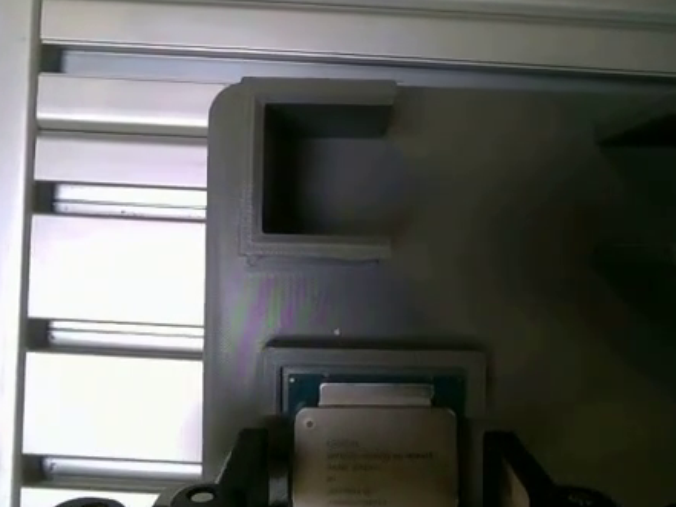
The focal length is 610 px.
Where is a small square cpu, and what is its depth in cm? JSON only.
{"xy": [376, 437], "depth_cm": 15.3}
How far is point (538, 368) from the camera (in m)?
0.168
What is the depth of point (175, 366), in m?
0.173
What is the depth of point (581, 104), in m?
0.167
